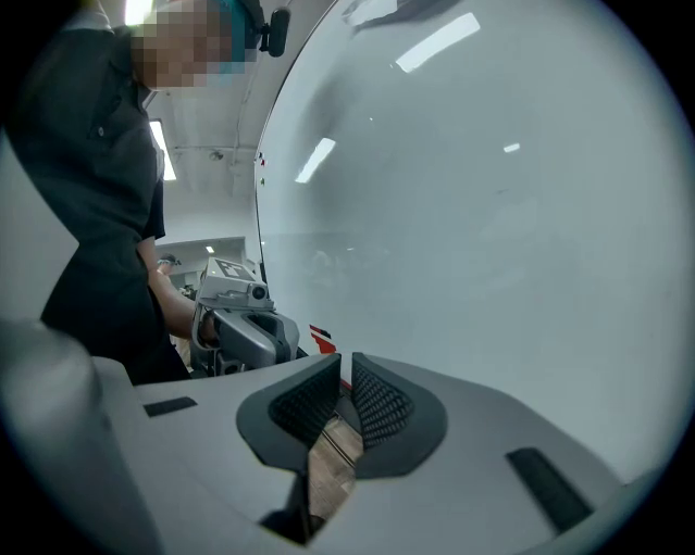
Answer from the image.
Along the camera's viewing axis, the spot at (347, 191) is 197 mm out.
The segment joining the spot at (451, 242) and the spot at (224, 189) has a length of 3989 mm.
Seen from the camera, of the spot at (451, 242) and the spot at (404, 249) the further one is the spot at (404, 249).
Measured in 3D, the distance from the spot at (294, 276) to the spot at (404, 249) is 329 mm.
